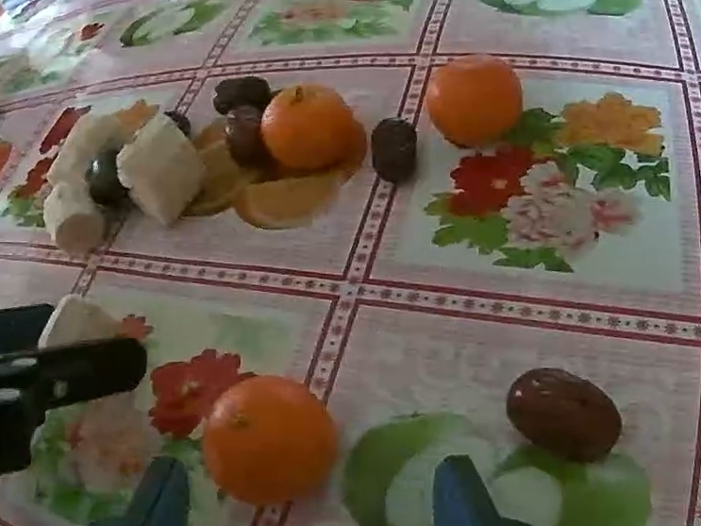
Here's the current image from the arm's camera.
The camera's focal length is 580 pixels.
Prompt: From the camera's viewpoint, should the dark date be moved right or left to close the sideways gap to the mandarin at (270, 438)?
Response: left

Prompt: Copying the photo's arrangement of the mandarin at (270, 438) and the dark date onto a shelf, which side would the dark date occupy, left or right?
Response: right

